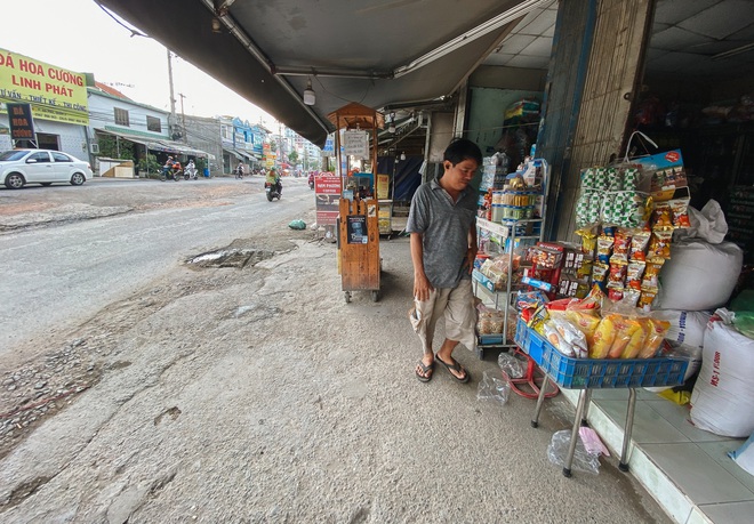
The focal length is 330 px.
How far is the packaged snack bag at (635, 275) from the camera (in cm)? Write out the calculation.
Edges: (637, 260), (631, 289)
Physical size ~ 19.3 cm
Size in pixels = sqrt((637 - 631)**2 + (289 - 260)**2) = 30 px
Distance = focal length * physical size / size in pixels = 330 * 19.3 / 30 = 212.3 cm
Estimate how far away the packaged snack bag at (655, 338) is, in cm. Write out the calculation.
Edges: (660, 319), (648, 358)
Physical size ~ 19.8 cm
Size in pixels = sqrt((660 - 648)**2 + (358 - 319)**2) = 41 px
Distance = focal length * physical size / size in pixels = 330 * 19.8 / 41 = 159.4 cm
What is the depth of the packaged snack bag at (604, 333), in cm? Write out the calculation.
Edges: (611, 314), (596, 358)
Physical size ~ 23.0 cm
Size in pixels = sqrt((611 - 596)**2 + (358 - 314)**2) = 46 px
Distance = focal length * physical size / size in pixels = 330 * 23.0 / 46 = 165.0 cm
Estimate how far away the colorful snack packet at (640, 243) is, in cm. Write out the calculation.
Edges: (643, 230), (635, 260)
Physical size ~ 20.5 cm
Size in pixels = sqrt((643 - 635)**2 + (260 - 230)**2) = 31 px
Distance = focal length * physical size / size in pixels = 330 * 20.5 / 31 = 218.2 cm
